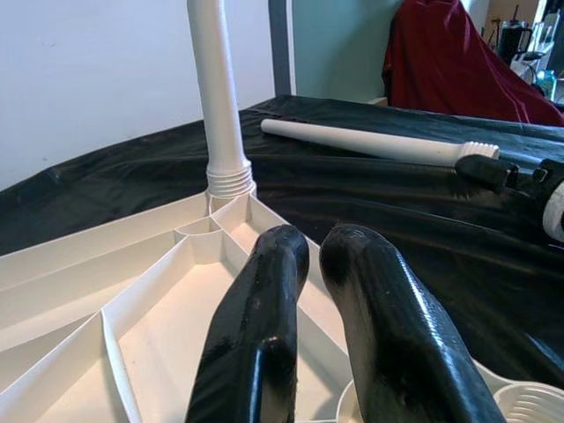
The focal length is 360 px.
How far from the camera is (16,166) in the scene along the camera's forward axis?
564 millimetres

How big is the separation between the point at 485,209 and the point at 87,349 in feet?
1.260

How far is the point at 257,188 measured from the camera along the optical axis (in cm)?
46.5

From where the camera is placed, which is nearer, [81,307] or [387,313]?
[387,313]

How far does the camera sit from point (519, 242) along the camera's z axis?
333 mm

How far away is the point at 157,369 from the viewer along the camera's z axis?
22.4cm

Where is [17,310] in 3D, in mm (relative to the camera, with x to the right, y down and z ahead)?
(-198, 73, 264)

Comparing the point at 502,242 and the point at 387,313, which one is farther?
the point at 502,242

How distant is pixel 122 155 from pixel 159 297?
1.310 ft

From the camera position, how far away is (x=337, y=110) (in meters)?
0.818

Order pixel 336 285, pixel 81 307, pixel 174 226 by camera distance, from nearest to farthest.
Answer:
1. pixel 336 285
2. pixel 81 307
3. pixel 174 226

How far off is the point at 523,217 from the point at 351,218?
17.2cm

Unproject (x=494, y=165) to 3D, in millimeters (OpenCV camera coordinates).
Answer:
(234, -52, 404)

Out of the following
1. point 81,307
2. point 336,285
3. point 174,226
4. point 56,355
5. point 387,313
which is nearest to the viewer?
point 387,313

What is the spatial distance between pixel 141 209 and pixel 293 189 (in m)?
0.185

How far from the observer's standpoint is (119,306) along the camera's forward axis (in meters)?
0.258

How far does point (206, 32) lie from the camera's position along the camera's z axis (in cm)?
32.6

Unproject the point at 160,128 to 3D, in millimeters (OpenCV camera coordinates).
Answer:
(-256, -170, 736)

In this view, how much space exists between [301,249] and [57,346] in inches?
8.36

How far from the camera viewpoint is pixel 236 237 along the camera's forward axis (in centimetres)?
35.0

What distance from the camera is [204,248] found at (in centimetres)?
32.6

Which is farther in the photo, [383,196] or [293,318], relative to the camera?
[383,196]

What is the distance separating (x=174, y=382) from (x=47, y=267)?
0.178 meters
